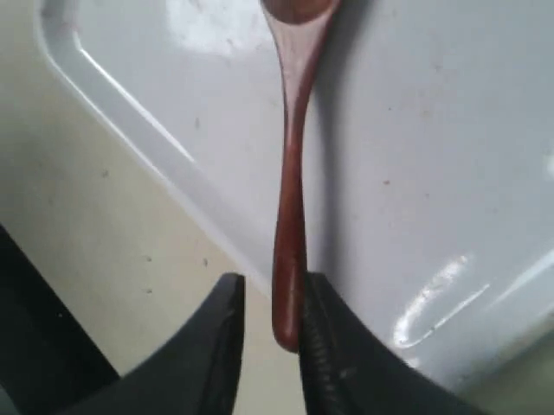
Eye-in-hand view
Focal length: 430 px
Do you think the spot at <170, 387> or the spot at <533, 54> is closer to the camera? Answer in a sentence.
Comparing how far the spot at <170, 387> and the spot at <533, 54> are from the camera, the nearer is the spot at <170, 387>.

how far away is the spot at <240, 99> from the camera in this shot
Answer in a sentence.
The camera sees the spot at <240, 99> at a depth of 19.4 centimeters.

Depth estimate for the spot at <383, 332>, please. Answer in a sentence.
The range from the camera to the spot at <383, 332> is 18.1 centimeters.

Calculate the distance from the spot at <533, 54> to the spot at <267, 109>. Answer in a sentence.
The distance from the spot at <533, 54> to the spot at <267, 109> is 10.1 centimeters.

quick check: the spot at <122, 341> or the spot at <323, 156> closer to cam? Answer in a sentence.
Of the spot at <122, 341> and the spot at <323, 156>, the lower depth value goes to the spot at <323, 156>.

